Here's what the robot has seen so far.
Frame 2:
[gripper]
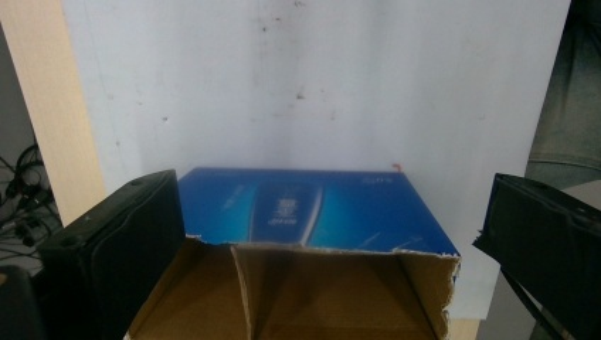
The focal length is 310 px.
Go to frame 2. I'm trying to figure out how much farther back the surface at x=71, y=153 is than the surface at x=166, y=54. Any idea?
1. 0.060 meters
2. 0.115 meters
1
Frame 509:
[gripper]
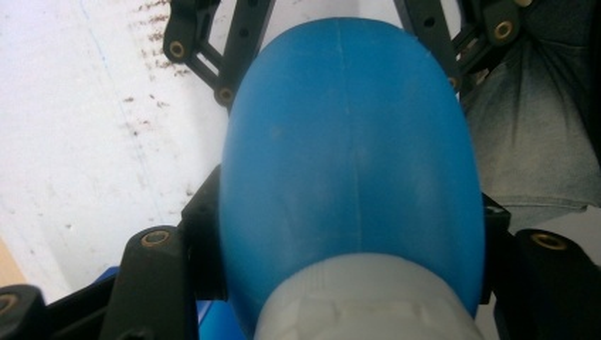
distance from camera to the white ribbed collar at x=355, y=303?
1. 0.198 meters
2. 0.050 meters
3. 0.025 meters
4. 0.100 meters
2
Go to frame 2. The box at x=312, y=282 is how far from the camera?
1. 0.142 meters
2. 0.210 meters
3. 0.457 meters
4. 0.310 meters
4
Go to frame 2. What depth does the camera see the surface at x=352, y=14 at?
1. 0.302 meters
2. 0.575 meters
1
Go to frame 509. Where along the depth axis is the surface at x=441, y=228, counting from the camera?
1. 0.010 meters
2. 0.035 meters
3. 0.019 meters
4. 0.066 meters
4
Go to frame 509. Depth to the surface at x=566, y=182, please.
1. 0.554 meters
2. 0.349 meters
2
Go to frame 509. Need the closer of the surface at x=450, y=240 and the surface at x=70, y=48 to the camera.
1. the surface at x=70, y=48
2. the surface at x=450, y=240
2
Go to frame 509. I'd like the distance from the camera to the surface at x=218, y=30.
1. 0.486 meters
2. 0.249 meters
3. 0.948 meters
2
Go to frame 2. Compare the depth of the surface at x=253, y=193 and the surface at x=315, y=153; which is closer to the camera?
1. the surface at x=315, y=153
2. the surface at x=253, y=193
2
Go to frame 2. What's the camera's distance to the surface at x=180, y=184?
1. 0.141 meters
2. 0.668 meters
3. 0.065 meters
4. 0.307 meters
4
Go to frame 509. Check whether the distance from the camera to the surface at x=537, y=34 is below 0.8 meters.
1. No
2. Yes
2
